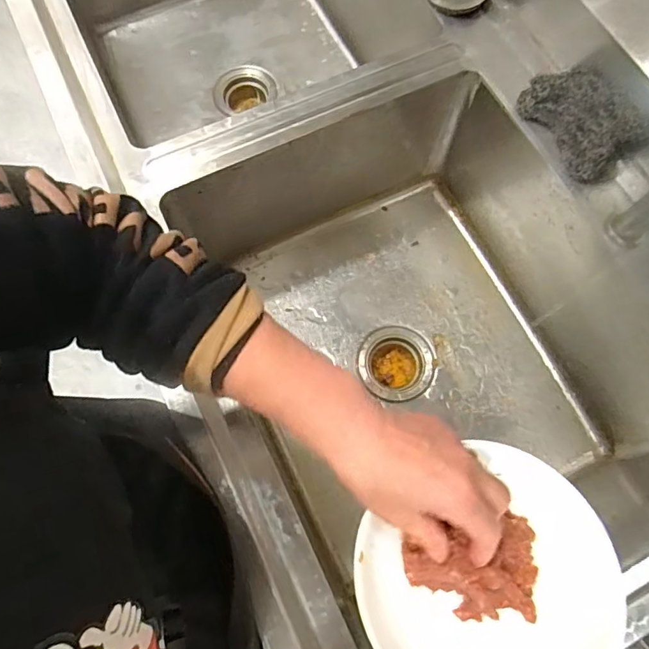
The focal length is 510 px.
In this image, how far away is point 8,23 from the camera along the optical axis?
4.899 feet

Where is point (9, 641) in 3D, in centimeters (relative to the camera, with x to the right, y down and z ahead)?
(-9.4, 9.5, 15.8)

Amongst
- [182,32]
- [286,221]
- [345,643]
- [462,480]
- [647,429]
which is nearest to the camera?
[462,480]

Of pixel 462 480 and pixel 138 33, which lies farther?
pixel 138 33

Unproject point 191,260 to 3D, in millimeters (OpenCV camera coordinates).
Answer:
(-82, -39, 313)

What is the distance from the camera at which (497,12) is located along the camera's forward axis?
0.633m

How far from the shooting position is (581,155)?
1.788ft

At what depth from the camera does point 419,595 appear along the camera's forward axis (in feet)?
1.215

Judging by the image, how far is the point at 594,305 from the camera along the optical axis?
0.616 meters

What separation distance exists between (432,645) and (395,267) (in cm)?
54.1

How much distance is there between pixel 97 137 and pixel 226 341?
0.419 m

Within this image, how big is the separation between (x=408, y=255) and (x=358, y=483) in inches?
21.20

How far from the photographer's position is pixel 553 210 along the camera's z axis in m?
0.605

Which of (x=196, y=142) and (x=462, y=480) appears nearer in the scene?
(x=462, y=480)

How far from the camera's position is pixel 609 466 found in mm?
665

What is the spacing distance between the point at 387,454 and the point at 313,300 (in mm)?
471

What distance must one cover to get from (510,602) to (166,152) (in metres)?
0.530

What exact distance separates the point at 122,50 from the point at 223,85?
0.200 meters

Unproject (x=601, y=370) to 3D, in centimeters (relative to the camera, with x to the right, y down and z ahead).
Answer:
(36.3, 6.0, 67.2)

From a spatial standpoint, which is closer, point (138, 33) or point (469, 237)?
point (469, 237)

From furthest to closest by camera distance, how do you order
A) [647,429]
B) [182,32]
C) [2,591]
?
[182,32] → [647,429] → [2,591]

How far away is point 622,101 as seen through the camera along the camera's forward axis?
1.749 feet

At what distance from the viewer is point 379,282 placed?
790 mm
